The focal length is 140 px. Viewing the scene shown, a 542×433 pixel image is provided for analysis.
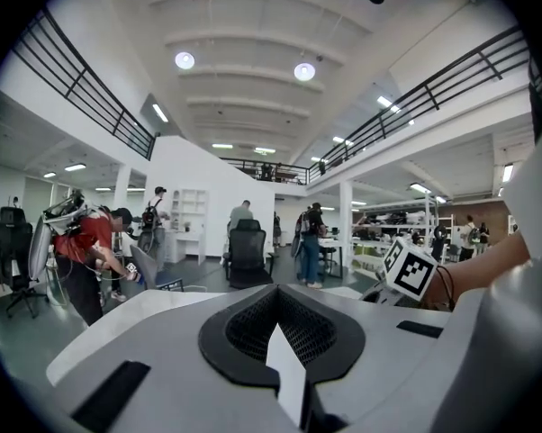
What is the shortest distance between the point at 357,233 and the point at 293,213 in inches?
111.19

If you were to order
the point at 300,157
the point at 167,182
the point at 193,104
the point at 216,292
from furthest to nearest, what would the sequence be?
the point at 300,157 → the point at 193,104 → the point at 167,182 → the point at 216,292

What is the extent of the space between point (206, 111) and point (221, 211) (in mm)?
4594

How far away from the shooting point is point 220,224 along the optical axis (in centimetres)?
338.2

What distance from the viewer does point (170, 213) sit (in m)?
3.06

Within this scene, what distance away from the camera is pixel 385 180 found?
3.14 m

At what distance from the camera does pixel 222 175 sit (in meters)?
3.43

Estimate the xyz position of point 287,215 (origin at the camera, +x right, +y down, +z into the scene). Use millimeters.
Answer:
(691, -38, 5606)

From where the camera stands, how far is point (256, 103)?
168.69 inches

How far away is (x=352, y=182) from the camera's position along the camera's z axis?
127.98 inches

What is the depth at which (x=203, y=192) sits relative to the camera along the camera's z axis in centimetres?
329.0

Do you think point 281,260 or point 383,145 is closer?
point 383,145

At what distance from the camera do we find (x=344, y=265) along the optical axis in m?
3.09

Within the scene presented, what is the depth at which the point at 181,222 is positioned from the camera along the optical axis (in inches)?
122.48

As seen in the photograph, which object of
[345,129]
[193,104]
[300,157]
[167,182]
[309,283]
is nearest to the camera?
[309,283]

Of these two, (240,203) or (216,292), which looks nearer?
(216,292)

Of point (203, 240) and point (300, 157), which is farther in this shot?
point (300, 157)

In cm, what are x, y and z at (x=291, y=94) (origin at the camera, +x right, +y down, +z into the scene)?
(71.6, -445.4, 399.7)

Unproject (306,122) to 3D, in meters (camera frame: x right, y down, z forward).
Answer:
(1.523, -4.079, 5.155)

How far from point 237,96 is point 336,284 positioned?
21.485 ft

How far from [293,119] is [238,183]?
405.8 centimetres

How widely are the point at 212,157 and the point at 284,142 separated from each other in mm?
4672

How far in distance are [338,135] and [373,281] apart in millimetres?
6154
